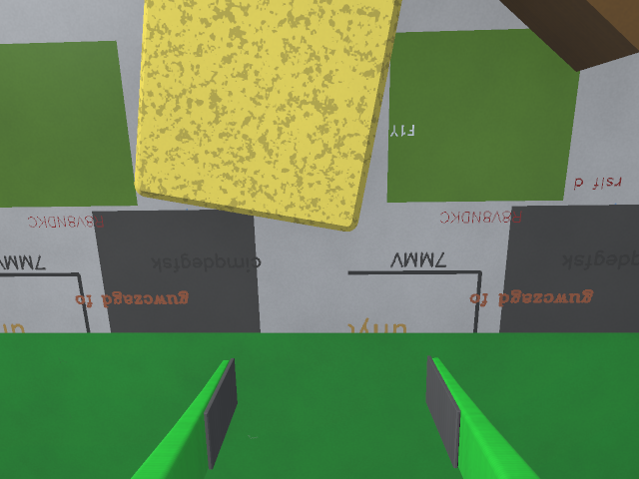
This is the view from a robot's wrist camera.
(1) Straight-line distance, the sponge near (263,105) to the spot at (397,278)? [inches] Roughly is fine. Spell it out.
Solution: Three inches
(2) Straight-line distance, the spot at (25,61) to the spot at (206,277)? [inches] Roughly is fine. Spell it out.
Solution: Four inches
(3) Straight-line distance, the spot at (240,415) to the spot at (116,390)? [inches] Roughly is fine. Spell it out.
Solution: Two inches
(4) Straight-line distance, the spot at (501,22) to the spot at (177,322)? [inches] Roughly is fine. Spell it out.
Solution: Six inches
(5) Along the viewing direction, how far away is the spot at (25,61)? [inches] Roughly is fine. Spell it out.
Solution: Five inches
